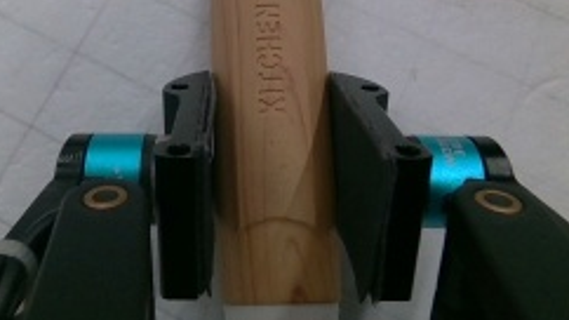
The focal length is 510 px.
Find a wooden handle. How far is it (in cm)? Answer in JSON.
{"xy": [266, 31], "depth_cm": 9.1}
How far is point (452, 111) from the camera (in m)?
0.114
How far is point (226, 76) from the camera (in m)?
0.091
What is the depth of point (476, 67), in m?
0.117
